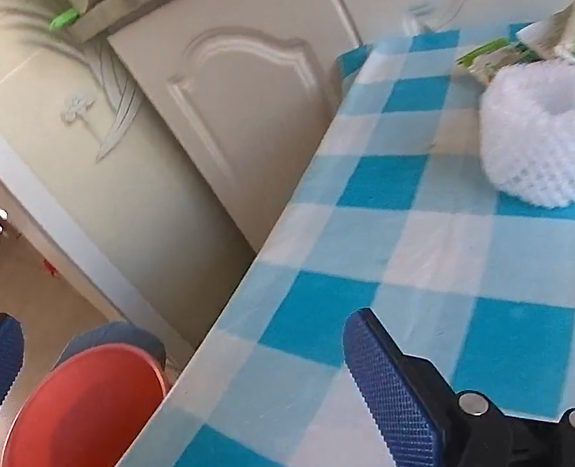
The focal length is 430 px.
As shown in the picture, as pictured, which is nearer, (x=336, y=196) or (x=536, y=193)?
(x=536, y=193)

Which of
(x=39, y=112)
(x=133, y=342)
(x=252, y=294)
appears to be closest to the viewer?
(x=252, y=294)

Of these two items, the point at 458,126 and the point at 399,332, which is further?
the point at 458,126

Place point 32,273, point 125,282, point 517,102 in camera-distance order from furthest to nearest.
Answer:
point 32,273 > point 125,282 > point 517,102

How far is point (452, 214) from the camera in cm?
25.4

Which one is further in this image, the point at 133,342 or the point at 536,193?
the point at 133,342

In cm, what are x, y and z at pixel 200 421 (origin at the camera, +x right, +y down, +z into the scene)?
(-4.4, 10.6, 22.1)

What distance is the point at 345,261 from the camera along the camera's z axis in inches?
10.46

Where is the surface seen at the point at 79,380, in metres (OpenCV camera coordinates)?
(-0.227, 0.174, 0.427)

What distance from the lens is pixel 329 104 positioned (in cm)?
56.4

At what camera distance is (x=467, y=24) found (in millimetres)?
397

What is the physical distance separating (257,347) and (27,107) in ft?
2.008

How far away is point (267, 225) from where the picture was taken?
856mm

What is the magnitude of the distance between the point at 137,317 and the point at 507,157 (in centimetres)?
71.9

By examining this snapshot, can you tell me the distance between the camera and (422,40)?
422 millimetres

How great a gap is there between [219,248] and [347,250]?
29.05 inches

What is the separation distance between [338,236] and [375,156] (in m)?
0.080

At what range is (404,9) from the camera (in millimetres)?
416

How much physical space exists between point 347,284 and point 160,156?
26.42 inches

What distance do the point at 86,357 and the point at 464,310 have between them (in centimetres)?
38.3

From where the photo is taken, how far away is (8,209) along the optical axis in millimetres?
668

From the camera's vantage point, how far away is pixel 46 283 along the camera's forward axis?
168.7 cm

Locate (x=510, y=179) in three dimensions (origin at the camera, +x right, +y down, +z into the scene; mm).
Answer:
(132, -28, 226)
